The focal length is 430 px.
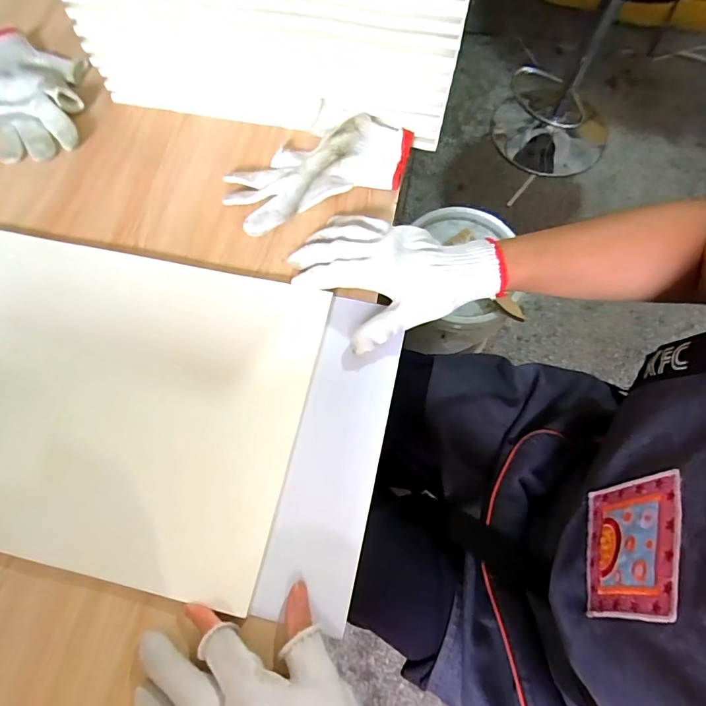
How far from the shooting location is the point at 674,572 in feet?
0.73

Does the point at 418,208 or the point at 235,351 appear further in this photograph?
the point at 418,208

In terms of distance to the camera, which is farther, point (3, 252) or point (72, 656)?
point (3, 252)

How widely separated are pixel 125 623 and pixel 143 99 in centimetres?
51.9

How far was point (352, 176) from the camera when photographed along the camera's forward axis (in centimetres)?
43.5

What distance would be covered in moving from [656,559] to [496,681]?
0.754 ft

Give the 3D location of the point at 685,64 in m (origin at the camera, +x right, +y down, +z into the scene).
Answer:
(1.242, -1.075, 1.602)

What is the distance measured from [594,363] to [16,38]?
135.1 cm

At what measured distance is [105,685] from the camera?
29.0 centimetres

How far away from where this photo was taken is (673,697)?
19.9cm

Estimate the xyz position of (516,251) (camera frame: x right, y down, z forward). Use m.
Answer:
(0.134, -0.083, 0.352)

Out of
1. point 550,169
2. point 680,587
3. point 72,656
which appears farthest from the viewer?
point 550,169

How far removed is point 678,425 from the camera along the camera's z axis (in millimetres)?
263

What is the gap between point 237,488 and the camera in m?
0.34

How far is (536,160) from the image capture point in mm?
1575

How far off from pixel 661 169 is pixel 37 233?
1751 millimetres

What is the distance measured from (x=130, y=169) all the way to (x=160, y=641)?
443 millimetres

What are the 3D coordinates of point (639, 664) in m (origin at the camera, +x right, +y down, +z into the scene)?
(0.149, 0.162, 0.223)

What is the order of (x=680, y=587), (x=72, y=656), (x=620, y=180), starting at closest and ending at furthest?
(x=680, y=587), (x=72, y=656), (x=620, y=180)

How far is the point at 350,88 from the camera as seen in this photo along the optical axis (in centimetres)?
41.4

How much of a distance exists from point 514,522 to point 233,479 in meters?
0.28

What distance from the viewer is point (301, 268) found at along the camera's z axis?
15.56 inches
